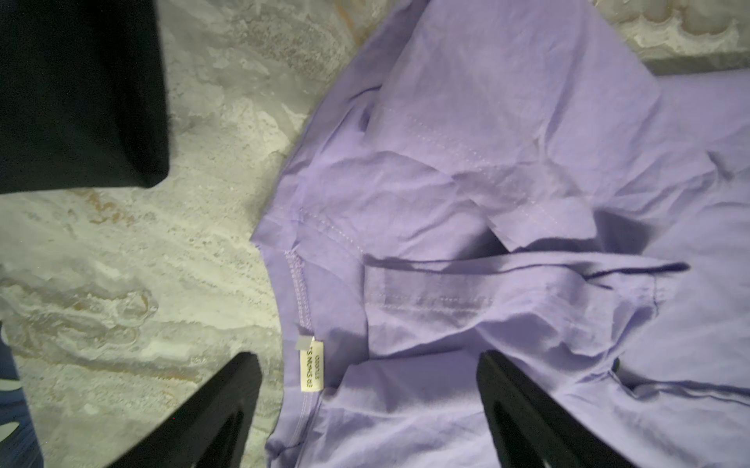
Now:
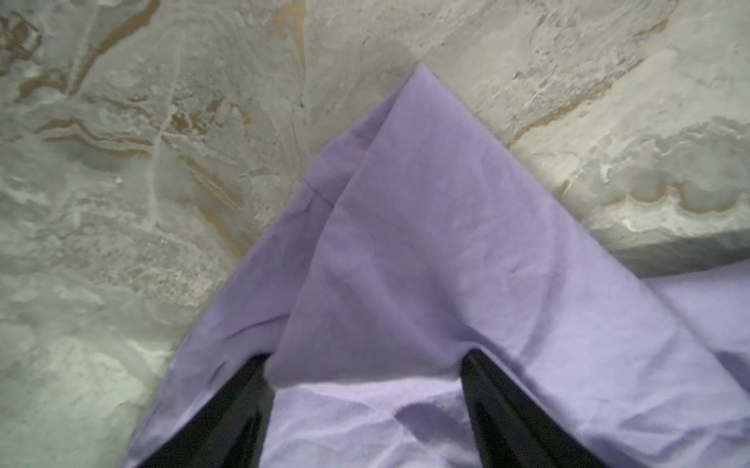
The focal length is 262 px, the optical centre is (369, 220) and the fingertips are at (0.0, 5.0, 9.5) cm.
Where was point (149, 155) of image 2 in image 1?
out of view
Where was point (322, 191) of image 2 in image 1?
out of view
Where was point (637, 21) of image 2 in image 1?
out of view
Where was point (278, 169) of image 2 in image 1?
out of view
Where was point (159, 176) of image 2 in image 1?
out of view
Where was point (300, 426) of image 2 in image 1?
[387, 178]
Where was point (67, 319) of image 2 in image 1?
[245, 84]
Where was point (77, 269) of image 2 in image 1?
[255, 47]
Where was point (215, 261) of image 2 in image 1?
[342, 47]
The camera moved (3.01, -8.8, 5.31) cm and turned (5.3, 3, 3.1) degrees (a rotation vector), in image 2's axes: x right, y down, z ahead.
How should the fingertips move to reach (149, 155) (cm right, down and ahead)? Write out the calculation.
In image 1: out of view, so can't triangulate
Estimated depth ≈ 8.9 cm
Right of the camera = (x - centre x) × depth / focal length = (149 - 369) × 8.9 / 262 = -7.5 cm
Down from the camera = (y - centre y) × depth / focal length = (155 - 220) × 8.9 / 262 = -2.2 cm
Offset = (right, down, depth) - fingertips = (-7.5, -2.2, 8.9) - (0.0, 5.0, 9.5) = (-7.5, -7.2, -0.6) cm
Between the fingers? no
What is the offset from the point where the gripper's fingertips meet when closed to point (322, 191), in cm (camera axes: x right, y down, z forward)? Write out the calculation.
In image 1: out of view, so can't triangulate
Estimated depth ≈ 9.4 cm
Right of the camera = (x - centre x) × depth / focal length = (322 - 369) × 9.4 / 262 = -1.7 cm
Down from the camera = (y - centre y) × depth / focal length = (191 - 220) × 9.4 / 262 = -1.0 cm
Offset = (right, down, depth) - fingertips = (-1.7, -1.0, 9.4) - (0.0, 5.0, 9.5) = (-1.7, -6.0, -0.1) cm
Between the fingers? no
